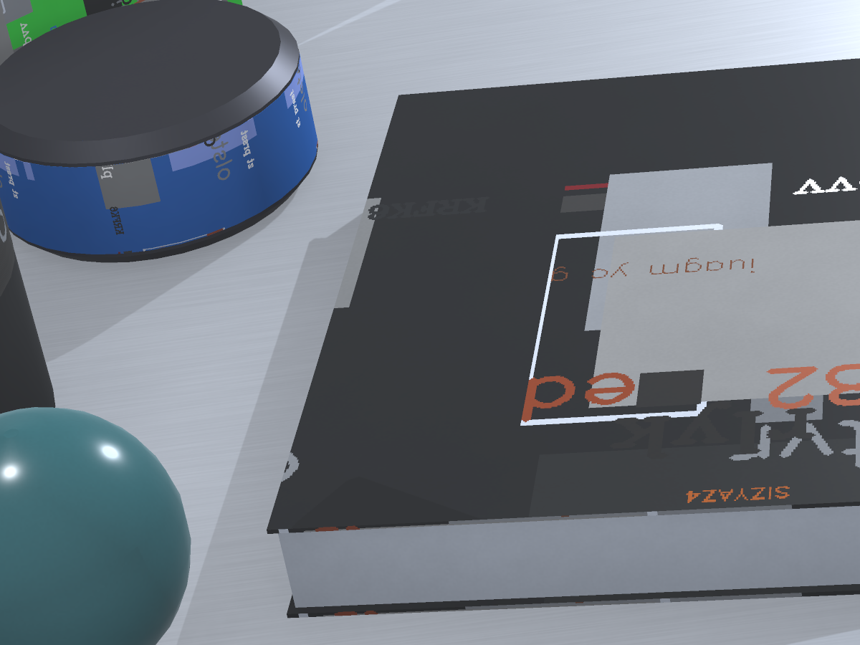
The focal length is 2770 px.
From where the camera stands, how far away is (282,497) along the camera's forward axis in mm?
556

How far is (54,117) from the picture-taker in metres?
0.689

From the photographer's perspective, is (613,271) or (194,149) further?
(194,149)

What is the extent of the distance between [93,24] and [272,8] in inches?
3.42

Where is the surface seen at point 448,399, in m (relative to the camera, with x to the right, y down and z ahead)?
(0.004, 0.016, 0.577)

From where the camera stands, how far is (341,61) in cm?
76.9

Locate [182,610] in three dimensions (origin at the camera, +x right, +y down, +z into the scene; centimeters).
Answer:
(-5.1, 5.9, 56.7)

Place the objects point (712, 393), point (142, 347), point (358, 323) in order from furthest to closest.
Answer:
point (142, 347), point (358, 323), point (712, 393)

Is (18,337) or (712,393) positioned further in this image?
(18,337)

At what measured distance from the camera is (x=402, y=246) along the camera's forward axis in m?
0.633

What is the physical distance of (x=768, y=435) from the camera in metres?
0.547

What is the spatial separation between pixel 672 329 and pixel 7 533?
153 mm

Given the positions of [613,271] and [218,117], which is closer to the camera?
[613,271]

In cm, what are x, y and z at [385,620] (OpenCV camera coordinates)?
(-0.9, 6.0, 55.3)

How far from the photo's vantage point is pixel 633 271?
608mm

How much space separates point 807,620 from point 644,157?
154 millimetres

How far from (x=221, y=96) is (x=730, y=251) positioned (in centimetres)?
14.6

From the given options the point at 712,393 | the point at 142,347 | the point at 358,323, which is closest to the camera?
the point at 712,393

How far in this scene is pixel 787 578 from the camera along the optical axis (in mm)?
539

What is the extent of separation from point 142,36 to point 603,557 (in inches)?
9.52

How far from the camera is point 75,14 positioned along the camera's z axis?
2.442ft

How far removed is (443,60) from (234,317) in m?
0.131

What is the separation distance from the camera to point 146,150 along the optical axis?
67.3cm
